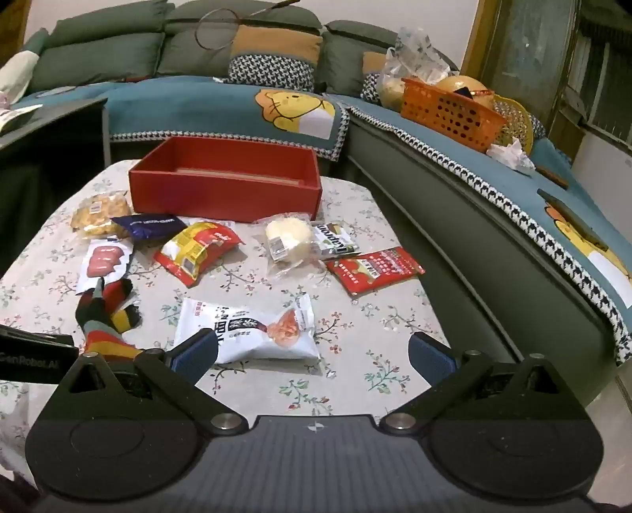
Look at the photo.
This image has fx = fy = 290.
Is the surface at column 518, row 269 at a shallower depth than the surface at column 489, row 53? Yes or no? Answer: Yes.
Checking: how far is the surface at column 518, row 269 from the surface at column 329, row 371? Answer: 27.5cm.
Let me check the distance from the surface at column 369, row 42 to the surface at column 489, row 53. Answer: 98.2cm.
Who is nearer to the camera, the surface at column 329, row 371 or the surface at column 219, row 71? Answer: The surface at column 329, row 371.
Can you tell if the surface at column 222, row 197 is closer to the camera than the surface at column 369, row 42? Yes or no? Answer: Yes.
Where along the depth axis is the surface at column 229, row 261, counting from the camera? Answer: 34.9cm.
